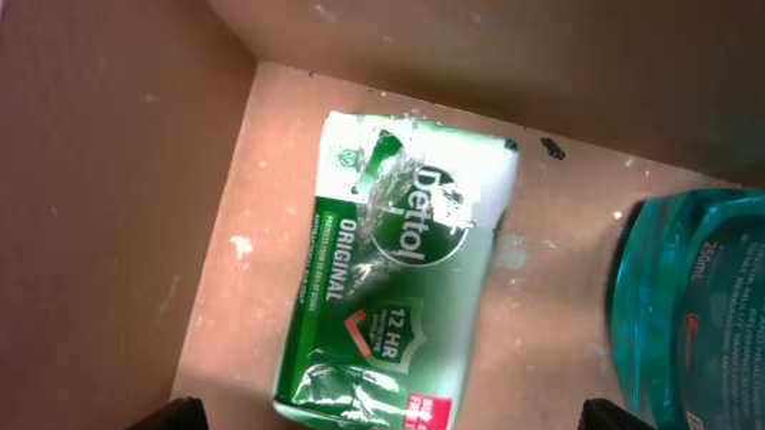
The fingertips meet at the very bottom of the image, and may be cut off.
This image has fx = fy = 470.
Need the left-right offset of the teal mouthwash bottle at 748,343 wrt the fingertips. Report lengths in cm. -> 7.0 cm to the right
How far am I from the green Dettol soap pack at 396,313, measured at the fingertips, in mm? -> approximately 54 mm
